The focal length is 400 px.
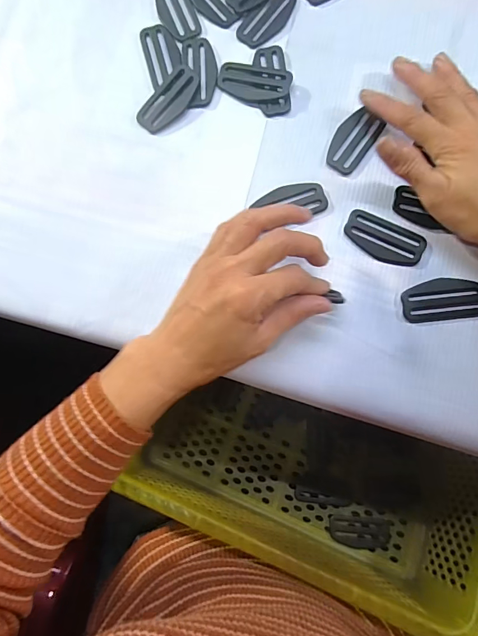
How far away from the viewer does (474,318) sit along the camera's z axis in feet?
0.94

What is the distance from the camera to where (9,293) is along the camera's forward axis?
31.2cm

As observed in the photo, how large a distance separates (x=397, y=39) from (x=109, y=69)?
0.24 metres

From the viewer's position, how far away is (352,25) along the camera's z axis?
322mm

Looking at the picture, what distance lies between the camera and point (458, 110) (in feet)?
0.90

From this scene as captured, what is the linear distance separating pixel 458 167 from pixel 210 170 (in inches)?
6.95

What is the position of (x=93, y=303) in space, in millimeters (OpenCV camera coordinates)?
(-110, -12, 305)

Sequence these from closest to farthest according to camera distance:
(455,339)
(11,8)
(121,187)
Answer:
(455,339)
(121,187)
(11,8)

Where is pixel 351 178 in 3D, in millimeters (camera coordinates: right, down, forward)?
(87, -108, 305)

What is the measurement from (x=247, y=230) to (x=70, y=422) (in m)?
0.16

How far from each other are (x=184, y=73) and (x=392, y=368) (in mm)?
283

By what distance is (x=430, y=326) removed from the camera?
0.942 feet

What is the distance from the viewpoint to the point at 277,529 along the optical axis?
411 mm

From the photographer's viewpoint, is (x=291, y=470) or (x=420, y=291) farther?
(x=291, y=470)

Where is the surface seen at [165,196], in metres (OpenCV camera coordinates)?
(-0.058, -0.097, 0.316)

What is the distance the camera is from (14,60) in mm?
341

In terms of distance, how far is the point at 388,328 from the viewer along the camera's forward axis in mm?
288

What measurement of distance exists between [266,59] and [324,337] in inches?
9.12

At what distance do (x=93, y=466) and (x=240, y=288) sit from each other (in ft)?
0.48

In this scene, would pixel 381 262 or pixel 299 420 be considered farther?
pixel 299 420

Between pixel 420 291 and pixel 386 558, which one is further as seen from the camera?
pixel 386 558

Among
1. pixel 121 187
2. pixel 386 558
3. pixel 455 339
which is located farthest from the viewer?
pixel 386 558

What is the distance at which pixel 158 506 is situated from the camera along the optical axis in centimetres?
35.1
